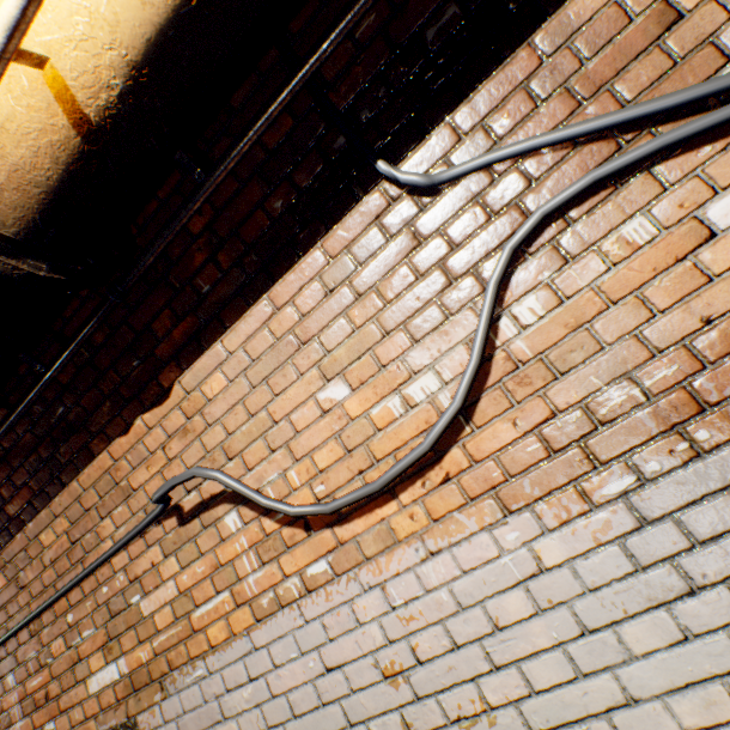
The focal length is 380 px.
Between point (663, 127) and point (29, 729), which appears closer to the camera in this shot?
point (663, 127)

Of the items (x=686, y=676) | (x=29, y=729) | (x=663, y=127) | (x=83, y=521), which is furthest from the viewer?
(x=29, y=729)

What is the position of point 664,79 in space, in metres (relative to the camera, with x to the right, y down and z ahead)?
(0.87, -0.83, 1.14)

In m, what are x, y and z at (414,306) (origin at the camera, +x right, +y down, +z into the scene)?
(0.18, -0.21, 1.42)

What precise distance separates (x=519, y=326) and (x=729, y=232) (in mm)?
579

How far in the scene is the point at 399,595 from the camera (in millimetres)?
1375

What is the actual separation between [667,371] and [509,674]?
1.04m

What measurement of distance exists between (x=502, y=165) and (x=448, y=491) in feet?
3.68

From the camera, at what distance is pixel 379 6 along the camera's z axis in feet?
4.22

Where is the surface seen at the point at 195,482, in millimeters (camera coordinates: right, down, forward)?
(-813, 564, 1815)

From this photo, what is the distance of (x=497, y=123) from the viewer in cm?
129

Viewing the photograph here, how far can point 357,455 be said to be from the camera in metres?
1.49

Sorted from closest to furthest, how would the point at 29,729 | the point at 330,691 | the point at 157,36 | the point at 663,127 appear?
1. the point at 157,36
2. the point at 663,127
3. the point at 330,691
4. the point at 29,729

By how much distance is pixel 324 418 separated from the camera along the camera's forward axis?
61.1 inches

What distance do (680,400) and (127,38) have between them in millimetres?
1649

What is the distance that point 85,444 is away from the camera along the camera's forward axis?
79.2 inches

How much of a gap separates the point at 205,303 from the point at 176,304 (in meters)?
0.15

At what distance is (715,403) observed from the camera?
105 centimetres

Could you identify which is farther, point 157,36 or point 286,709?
point 286,709

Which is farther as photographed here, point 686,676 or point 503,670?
point 503,670

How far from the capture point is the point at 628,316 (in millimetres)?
1153

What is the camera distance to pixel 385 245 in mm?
1444

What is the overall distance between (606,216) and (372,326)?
2.70 feet
